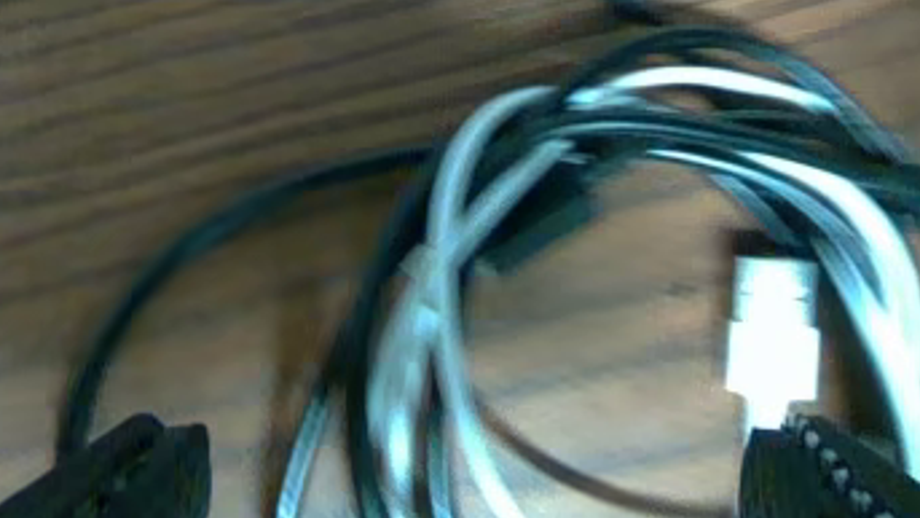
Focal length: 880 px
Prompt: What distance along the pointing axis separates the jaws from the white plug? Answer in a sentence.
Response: The approach depth from the fingertips to the white plug is about 2.7 in.

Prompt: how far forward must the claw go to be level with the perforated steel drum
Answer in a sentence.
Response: I can't see the perforated steel drum here.

